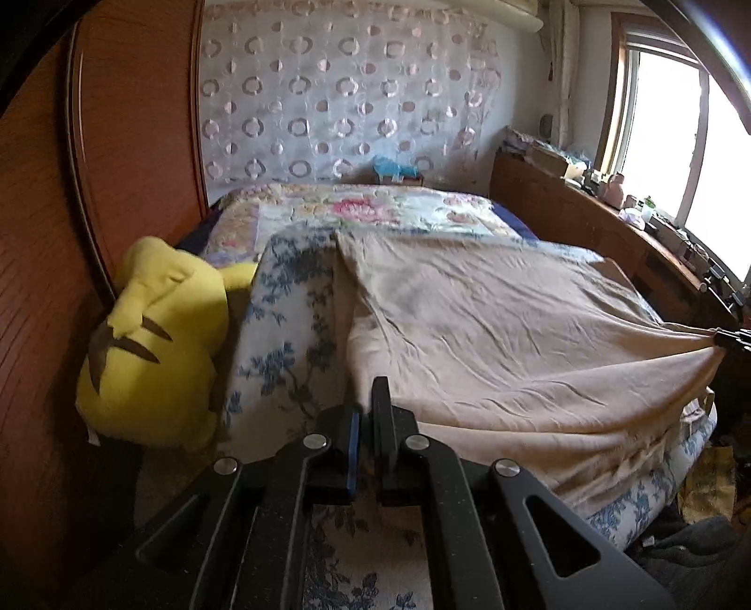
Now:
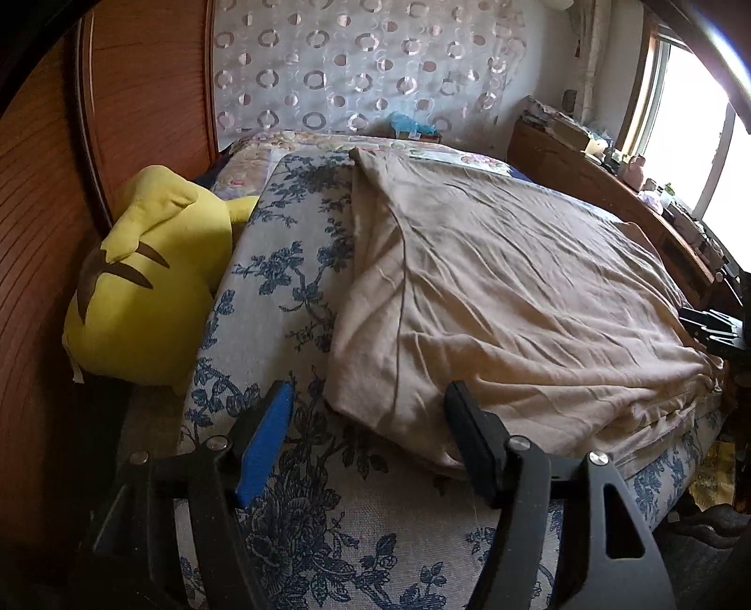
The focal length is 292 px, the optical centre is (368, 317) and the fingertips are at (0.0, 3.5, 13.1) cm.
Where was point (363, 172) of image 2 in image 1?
[342, 260]
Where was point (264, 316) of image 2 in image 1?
[267, 416]
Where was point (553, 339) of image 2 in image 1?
[514, 410]
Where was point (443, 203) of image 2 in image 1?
[415, 288]
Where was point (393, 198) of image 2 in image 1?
[370, 289]
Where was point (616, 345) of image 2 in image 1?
[579, 399]
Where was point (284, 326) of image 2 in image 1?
[284, 425]
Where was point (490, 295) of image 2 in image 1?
[456, 386]
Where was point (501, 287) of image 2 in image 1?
[466, 374]
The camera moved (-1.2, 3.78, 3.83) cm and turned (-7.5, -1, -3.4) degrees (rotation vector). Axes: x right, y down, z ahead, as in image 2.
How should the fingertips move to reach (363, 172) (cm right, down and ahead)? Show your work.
Same point in image 1: (342, 260)
Lens distortion: too large to triangulate
Depth ≈ 26.2 cm
Right of the camera ≈ -0.6 cm
Down from the camera ≈ -14.3 cm
From the fingertips = (right, down, depth) - fingertips = (-0.6, -14.3, 26.2) - (0.0, 3.5, 13.1) = (-0.6, -17.8, 13.1) cm
Would the fingertips close on that exact spot? no
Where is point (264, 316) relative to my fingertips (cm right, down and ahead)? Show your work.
Same point in image 1: (267, 416)
Lens distortion: too large to triangulate
Depth ≈ 14.7 cm
Right of the camera ≈ -5.5 cm
Down from the camera ≈ 0.0 cm
From the fingertips = (right, down, depth) - fingertips = (-5.5, 0.0, 14.7) - (0.0, 3.5, 13.1) = (-5.5, -3.5, 1.6) cm
Would the fingertips close on that exact spot? no
